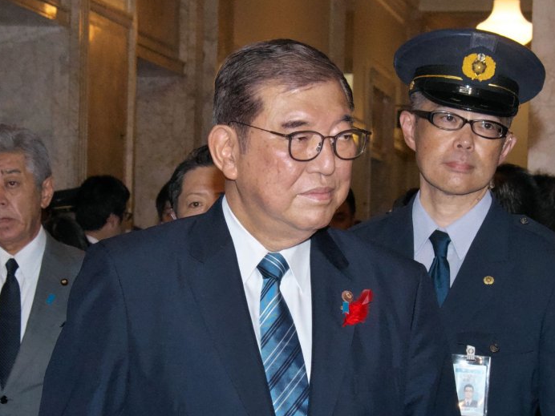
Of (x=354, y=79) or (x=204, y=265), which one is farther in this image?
(x=354, y=79)

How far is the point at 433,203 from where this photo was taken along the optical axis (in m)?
2.96

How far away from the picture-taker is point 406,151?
20313 millimetres

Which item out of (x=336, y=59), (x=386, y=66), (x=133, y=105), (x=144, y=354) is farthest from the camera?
(x=386, y=66)

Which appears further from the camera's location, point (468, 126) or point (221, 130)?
point (468, 126)

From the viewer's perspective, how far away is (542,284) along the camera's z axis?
2.75 meters

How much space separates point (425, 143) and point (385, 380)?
94cm

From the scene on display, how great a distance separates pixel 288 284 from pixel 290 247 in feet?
0.25

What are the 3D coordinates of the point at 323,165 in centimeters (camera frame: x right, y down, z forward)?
(9, -8, 209)

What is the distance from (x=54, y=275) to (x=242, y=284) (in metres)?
1.78

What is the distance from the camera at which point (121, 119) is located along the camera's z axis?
10224 mm

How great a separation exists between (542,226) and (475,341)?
47 centimetres

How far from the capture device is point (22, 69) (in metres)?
9.03

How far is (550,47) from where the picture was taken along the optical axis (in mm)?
5302

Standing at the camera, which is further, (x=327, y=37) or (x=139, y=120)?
(x=327, y=37)

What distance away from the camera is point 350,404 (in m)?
2.06

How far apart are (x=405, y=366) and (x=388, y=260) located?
0.24m

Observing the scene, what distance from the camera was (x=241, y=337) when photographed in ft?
6.69

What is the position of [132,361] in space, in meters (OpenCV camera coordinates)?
(-0.27, 0.29, 2.02)

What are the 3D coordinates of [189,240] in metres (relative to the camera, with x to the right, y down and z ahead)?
(-0.18, 0.06, 2.17)

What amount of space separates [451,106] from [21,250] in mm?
1745

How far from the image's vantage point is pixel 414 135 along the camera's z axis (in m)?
3.03

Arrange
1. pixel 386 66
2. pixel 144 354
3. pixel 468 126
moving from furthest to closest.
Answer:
pixel 386 66 → pixel 468 126 → pixel 144 354
